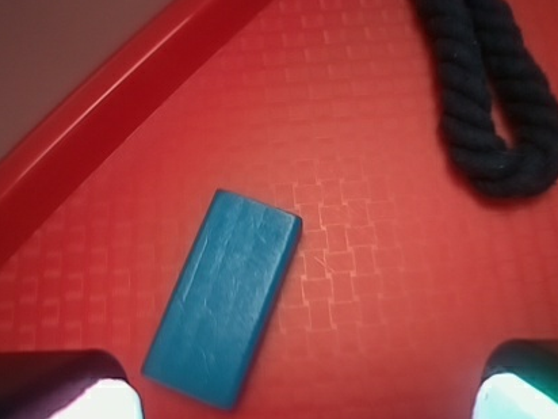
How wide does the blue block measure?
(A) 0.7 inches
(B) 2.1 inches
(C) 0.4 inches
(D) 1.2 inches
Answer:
D
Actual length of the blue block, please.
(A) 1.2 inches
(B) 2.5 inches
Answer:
B
